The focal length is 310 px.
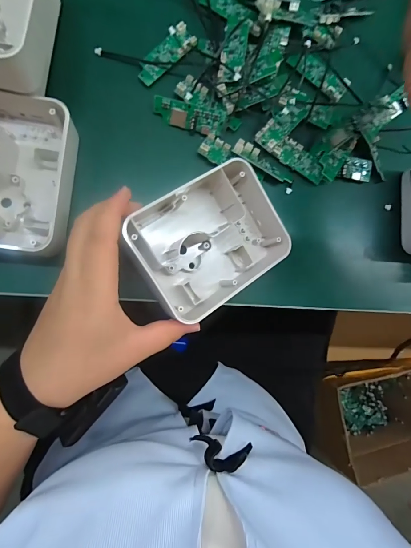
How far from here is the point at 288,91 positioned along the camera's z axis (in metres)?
0.318

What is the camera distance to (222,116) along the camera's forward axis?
0.301 m

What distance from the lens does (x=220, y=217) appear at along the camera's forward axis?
29.6cm

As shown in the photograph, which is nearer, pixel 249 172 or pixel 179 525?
pixel 179 525

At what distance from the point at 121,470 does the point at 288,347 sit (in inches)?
14.74

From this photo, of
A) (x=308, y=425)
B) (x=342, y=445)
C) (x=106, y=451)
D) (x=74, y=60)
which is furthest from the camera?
(x=342, y=445)

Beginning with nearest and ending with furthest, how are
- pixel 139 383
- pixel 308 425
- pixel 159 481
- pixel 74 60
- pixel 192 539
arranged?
pixel 192 539
pixel 159 481
pixel 74 60
pixel 139 383
pixel 308 425

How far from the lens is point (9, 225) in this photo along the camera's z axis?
264mm

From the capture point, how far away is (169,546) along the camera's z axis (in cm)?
18.0

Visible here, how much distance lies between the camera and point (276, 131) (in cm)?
31.3

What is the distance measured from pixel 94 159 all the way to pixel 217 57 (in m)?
0.152

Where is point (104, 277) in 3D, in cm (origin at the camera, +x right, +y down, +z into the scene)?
(-7.0, 0.2, 21.2)

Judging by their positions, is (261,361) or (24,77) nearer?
(24,77)

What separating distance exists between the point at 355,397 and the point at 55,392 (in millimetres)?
968

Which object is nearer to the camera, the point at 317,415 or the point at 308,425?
the point at 308,425

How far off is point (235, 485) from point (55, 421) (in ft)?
0.457

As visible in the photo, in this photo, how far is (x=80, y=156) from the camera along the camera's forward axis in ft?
0.960

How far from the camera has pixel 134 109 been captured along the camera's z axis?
305 mm

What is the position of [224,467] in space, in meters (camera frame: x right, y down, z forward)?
(0.014, 0.143, 0.227)

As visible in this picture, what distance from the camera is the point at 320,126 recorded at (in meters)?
0.325

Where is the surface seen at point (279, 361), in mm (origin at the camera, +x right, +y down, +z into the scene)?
(127, 152, 528)

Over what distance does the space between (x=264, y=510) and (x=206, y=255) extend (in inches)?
7.90

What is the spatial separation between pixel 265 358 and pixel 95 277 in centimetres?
39.7
